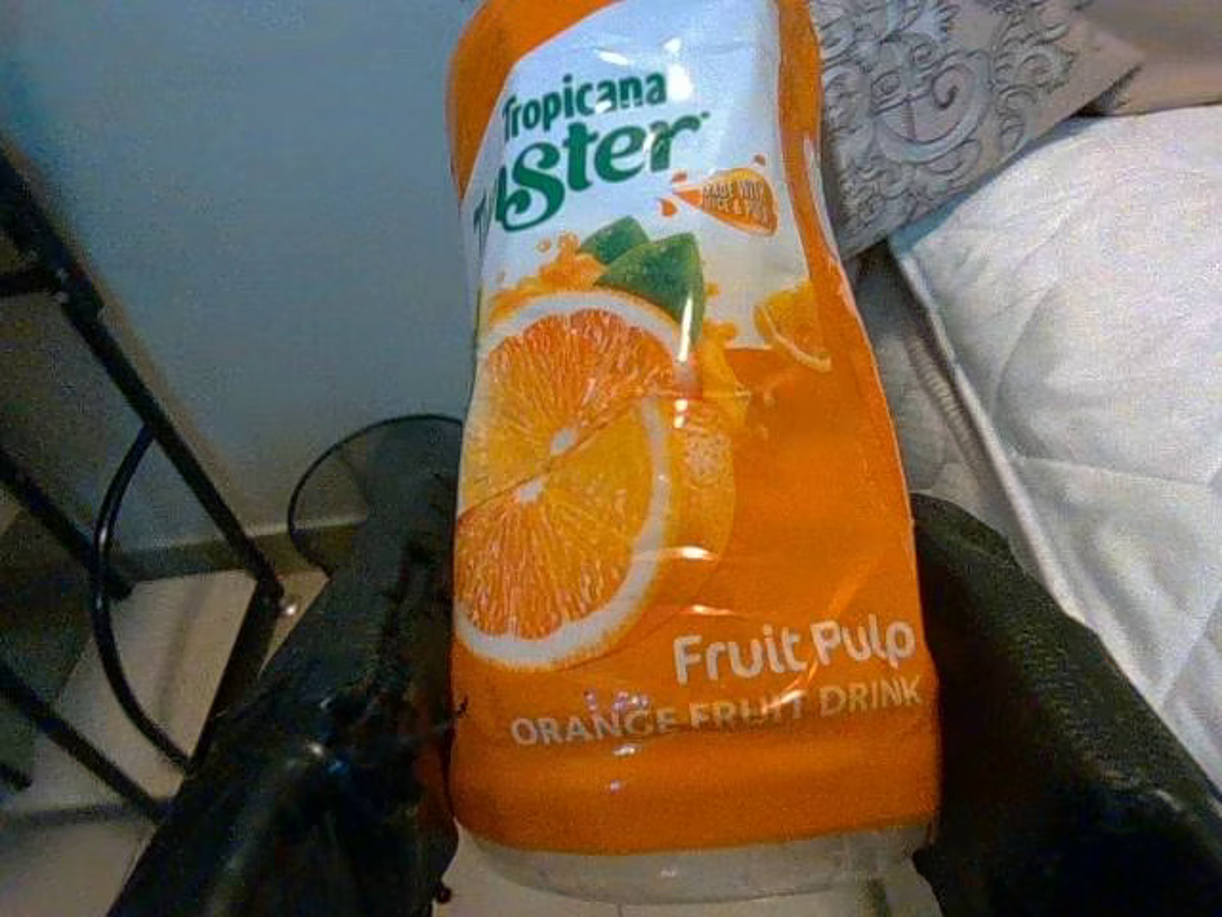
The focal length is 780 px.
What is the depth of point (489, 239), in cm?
8.3
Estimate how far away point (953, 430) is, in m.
0.470
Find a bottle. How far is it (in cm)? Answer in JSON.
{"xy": [669, 461], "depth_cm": 6.6}
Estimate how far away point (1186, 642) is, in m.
0.301
